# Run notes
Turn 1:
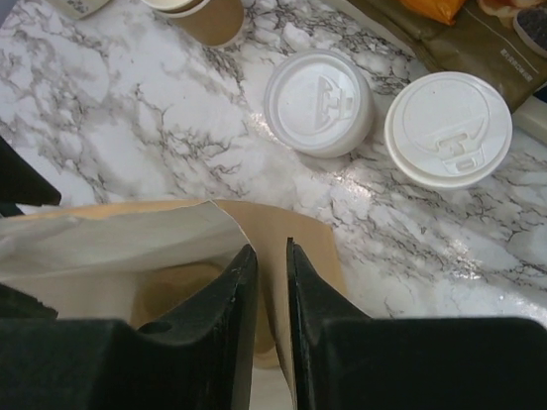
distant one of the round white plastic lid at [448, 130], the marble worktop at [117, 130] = marble worktop
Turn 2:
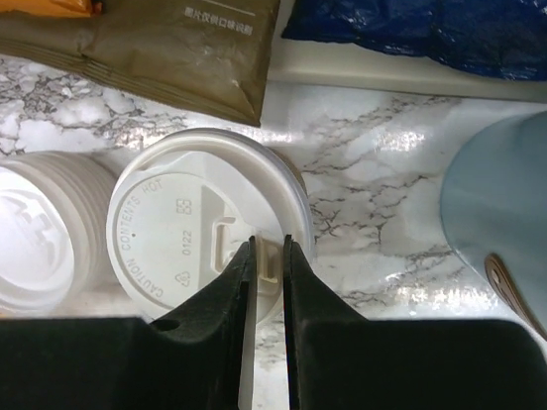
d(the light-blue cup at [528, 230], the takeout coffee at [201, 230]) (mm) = 119
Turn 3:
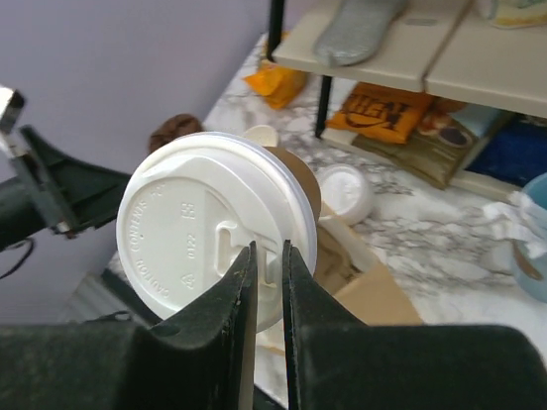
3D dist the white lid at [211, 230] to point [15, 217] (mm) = 294
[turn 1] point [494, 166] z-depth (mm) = 268
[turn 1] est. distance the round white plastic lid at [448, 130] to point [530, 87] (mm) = 89
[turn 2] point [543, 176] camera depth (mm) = 125
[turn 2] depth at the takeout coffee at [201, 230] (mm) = 159
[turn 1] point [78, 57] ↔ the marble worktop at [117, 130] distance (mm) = 121
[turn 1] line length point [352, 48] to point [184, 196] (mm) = 243
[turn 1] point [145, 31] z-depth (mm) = 479
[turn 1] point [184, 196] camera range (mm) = 442
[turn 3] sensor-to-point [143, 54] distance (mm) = 829
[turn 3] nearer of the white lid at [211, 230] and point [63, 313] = white lid at [211, 230]
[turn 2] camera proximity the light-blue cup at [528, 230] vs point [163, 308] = light-blue cup at [528, 230]
